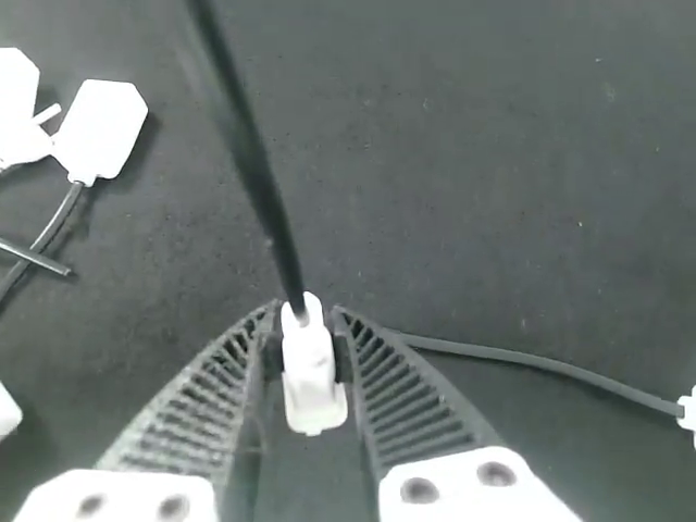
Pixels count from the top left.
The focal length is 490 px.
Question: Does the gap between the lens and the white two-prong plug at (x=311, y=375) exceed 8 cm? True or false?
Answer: true

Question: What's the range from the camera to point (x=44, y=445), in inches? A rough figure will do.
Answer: approximately 8 in

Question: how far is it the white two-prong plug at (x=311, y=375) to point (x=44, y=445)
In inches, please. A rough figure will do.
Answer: approximately 6 in

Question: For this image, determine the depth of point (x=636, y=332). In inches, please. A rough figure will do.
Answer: approximately 8 in

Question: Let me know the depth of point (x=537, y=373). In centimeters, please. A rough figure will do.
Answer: approximately 20 cm

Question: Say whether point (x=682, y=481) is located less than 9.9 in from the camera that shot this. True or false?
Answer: true

